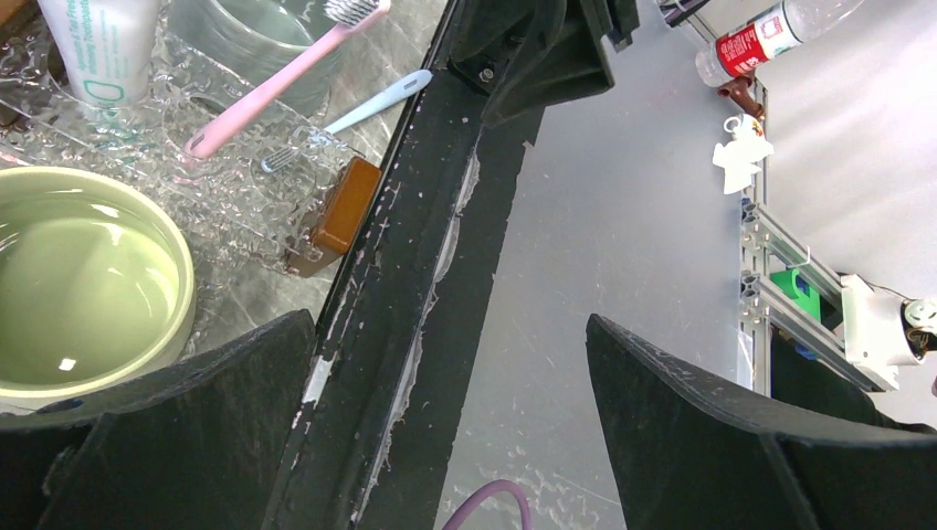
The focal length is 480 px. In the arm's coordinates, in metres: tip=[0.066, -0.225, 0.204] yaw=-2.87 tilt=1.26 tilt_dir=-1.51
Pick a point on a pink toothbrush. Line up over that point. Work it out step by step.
Pink toothbrush: at (249, 105)
Spot straight below the gripper: (291, 371)
Error right in the picture ≈ -0.058 m
Error up in the picture ≈ 0.119 m
Picture right, in the arm's axes = (cos(yaw), sin(yaw)) = (cos(-2.87), sin(-2.87)) = (-0.963, -0.268)
Picture up, in the arm's axes = (-sin(yaw), cos(yaw)) = (0.268, -0.963)
Move = error right * picture right + error up * picture up = -0.058 * (-0.963, -0.268) + 0.119 * (0.268, -0.963) = (0.088, -0.099) m
New position = tip + move = (0.066, -0.225) + (0.088, -0.099) = (0.154, -0.324) m
Distance to move = sqrt(0.088^2 + (-0.099)^2) = 0.132 m
Already lined up (within 0.02 m)? 0.132 >= 0.02, so no
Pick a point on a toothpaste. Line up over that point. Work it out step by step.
Toothpaste: at (102, 28)
Spot straight below the gripper: (291, 371)
Error right in the picture ≈ -0.117 m
Error up in the picture ≈ 0.120 m
Picture right, in the arm's axes = (cos(yaw), sin(yaw)) = (cos(-2.87), sin(-2.87)) = (-0.963, -0.268)
Picture up, in the arm's axes = (-sin(yaw), cos(yaw)) = (0.268, -0.963)
Move = error right * picture right + error up * picture up = -0.117 * (-0.963, -0.268) + 0.120 * (0.268, -0.963) = (0.145, -0.084) m
New position = tip + move = (0.066, -0.225) + (0.145, -0.084) = (0.211, -0.309) m
Distance to move = sqrt(0.145^2 + (-0.084)^2) = 0.168 m
Already lined up (within 0.02 m)? 0.168 >= 0.02, so no
